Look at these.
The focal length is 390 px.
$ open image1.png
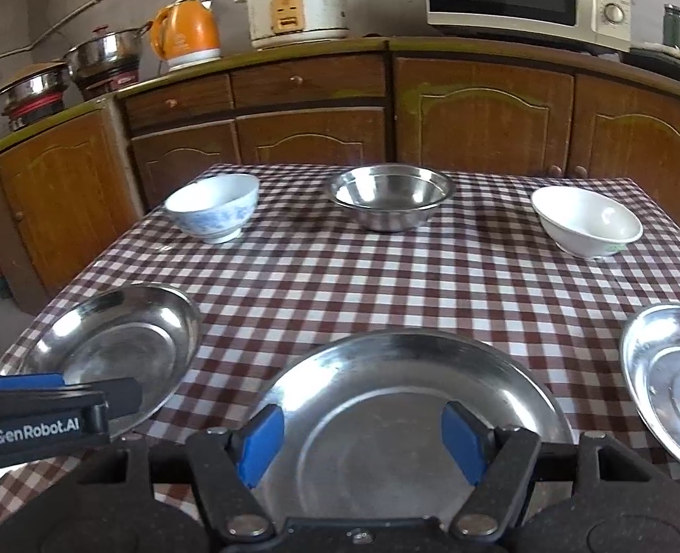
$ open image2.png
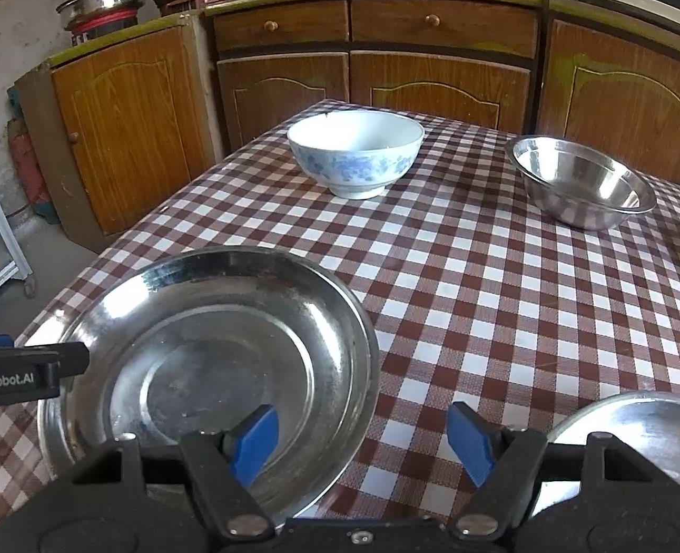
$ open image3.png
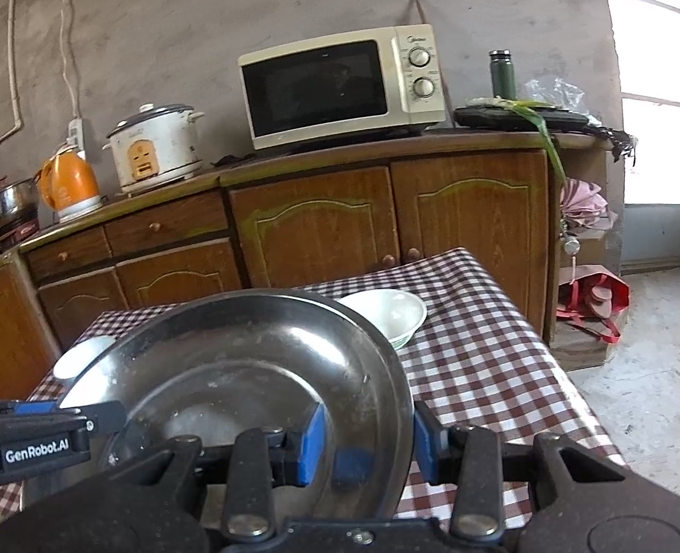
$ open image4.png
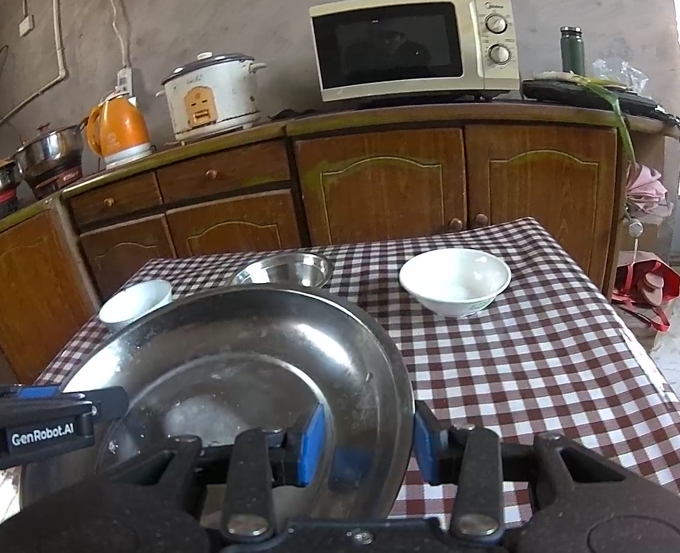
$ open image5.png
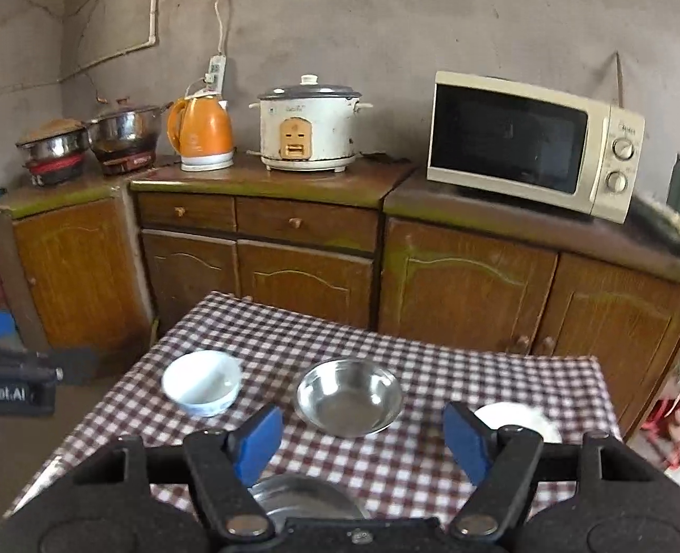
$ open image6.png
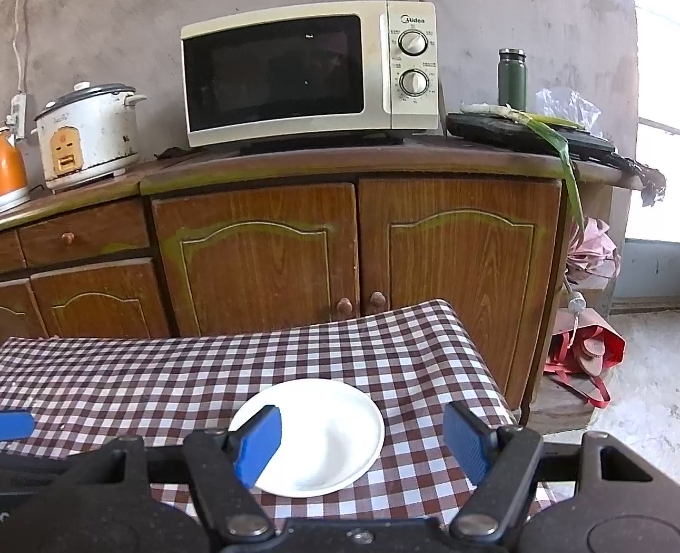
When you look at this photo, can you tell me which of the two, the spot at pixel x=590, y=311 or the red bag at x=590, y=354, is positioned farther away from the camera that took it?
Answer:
The spot at pixel x=590, y=311.
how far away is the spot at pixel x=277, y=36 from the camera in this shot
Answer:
59.4 cm.
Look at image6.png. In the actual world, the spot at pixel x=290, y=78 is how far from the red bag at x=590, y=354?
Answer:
98.3 cm.
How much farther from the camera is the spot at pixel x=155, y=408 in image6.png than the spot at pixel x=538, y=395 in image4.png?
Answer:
9.6 cm.
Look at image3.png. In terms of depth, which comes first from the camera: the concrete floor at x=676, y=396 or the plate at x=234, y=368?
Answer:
The plate.
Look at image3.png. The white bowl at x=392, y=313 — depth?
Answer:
58.4 cm.
